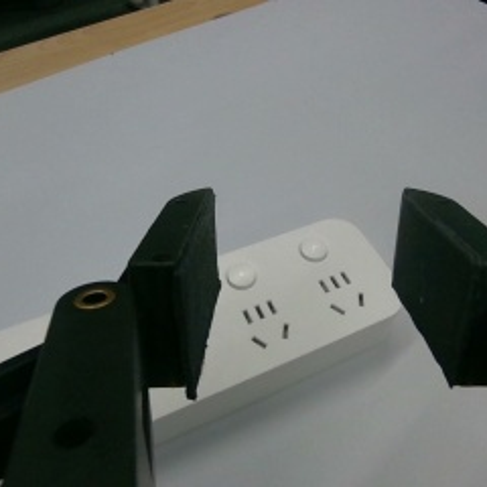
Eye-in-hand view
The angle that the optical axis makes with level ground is 52°.
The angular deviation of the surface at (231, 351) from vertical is 88°.
